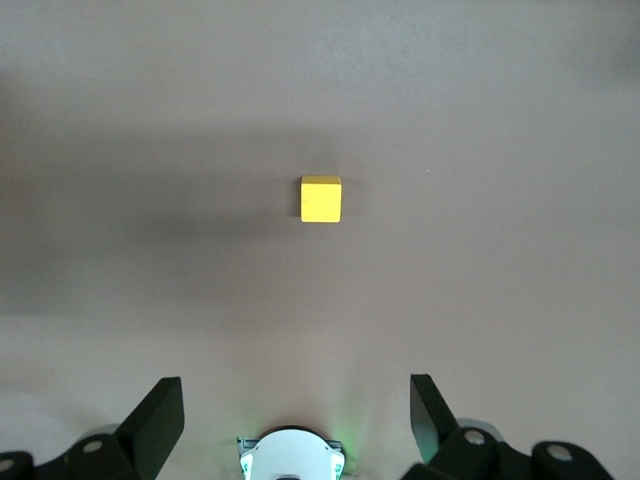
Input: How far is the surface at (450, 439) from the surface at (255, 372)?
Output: approx. 57.6 centimeters
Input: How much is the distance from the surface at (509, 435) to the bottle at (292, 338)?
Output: I can't see the bottle here.
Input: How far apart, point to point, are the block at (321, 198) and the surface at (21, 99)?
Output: approx. 39.1 centimeters
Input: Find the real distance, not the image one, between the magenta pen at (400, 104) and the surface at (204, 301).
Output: There isn't a magenta pen in this view.
